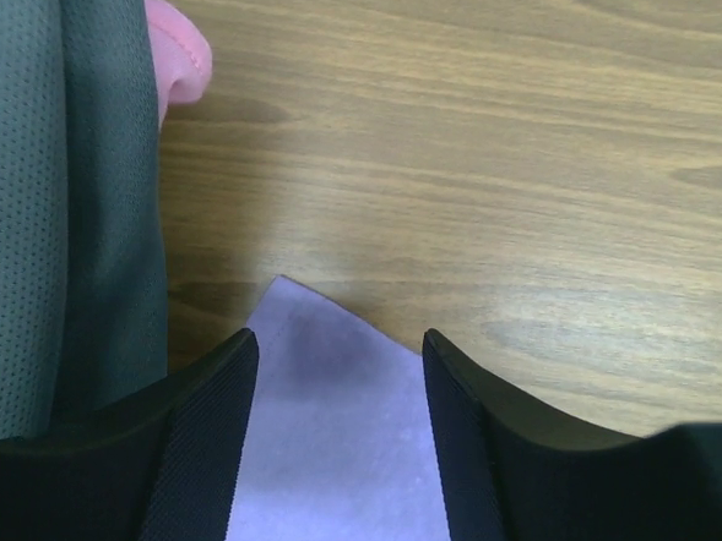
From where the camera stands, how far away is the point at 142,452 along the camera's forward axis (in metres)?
0.07

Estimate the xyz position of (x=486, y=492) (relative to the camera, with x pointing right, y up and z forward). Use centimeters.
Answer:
(2.0, -3.5, 7.4)

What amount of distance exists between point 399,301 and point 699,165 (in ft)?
0.41

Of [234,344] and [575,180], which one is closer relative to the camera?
[234,344]

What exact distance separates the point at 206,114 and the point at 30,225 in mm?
109

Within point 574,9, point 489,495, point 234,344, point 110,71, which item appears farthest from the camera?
point 574,9

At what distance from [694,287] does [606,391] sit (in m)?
0.05

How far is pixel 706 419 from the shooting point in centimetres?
18.2

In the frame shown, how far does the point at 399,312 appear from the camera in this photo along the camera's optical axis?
7.19 inches

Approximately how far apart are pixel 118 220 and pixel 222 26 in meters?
0.11

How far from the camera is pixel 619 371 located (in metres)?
0.18

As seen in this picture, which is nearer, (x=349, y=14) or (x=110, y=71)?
(x=110, y=71)

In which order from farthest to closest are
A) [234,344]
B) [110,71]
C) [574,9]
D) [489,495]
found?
[574,9] → [234,344] → [110,71] → [489,495]

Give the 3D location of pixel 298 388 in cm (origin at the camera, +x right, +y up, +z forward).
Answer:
(-2.4, -4.5, 18.3)

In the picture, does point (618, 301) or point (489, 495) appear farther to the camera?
point (618, 301)

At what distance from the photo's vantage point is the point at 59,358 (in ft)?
0.32

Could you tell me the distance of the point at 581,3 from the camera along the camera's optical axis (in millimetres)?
181

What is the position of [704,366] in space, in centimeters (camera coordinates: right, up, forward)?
(13.2, -3.7, 18.2)

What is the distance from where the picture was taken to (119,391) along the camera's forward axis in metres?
0.12

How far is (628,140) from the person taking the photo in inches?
7.14

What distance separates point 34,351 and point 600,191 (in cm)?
18.4

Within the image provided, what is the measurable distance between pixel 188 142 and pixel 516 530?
0.17m

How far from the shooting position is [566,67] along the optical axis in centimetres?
18.1
